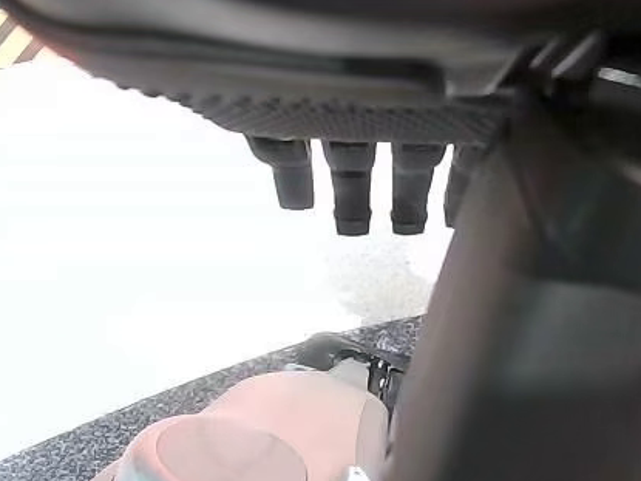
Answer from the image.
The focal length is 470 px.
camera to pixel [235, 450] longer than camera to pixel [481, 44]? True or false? True.
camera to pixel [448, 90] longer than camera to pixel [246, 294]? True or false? False.
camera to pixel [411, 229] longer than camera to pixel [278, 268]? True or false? False.
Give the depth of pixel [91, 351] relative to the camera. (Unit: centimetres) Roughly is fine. 51
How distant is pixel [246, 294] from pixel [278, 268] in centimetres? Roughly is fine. 4
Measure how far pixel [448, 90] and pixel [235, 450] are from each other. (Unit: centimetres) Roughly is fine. 21
